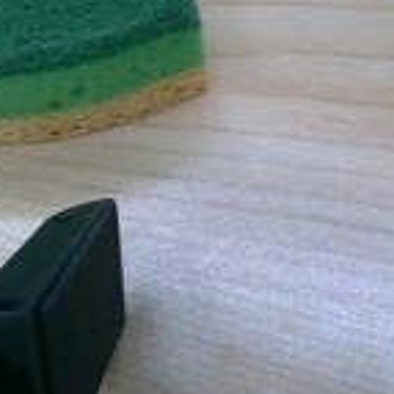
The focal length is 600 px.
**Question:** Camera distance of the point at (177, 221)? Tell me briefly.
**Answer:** 11.8 centimeters from the camera.

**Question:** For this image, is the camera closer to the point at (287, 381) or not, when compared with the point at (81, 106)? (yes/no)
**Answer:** yes

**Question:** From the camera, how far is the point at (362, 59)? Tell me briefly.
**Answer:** Maybe 13.6 centimeters.

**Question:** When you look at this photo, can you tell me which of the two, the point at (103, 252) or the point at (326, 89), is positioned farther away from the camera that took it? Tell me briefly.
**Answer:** The point at (326, 89) sits farther back.

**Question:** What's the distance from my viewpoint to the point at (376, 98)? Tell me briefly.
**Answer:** Its depth is about 13.0 centimeters.

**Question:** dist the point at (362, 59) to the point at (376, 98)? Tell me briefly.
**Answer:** Somewhere around 1.1 centimeters.

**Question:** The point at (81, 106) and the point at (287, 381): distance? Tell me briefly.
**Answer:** I get 6.6 centimeters.

